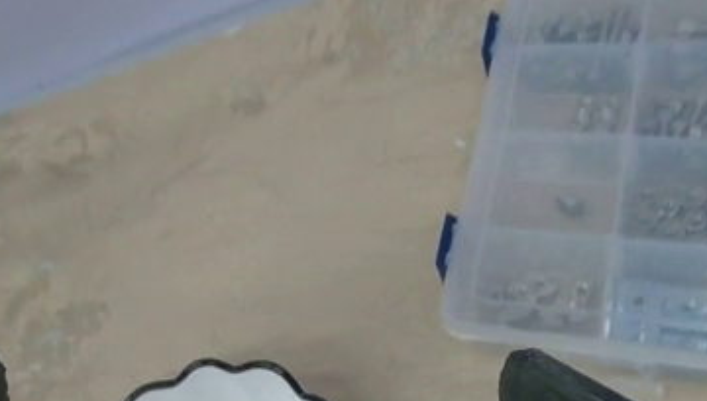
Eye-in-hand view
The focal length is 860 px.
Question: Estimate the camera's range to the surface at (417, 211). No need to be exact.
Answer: 45 cm

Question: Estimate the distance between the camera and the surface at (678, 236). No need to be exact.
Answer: 37 cm

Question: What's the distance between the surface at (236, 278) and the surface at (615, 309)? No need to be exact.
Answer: 20 cm

